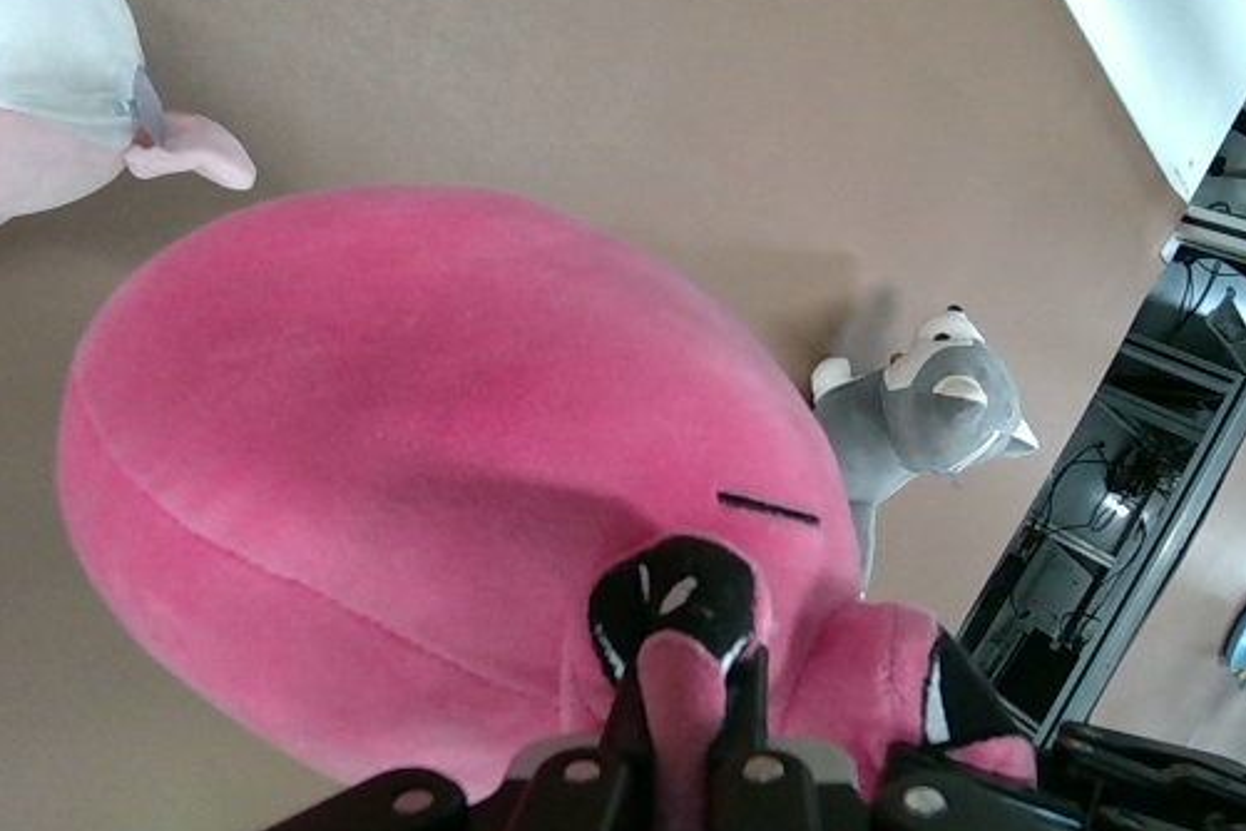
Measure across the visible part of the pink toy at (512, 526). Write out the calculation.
True size: about 21.2 cm
Opposite edges: (98, 318), (995, 770)
Size in pixels = sqrt((995 - 98)^2 + (770 - 318)^2) = 1004 px
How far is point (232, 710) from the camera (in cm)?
17.5
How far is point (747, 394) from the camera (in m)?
0.206
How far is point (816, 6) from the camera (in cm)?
67.8
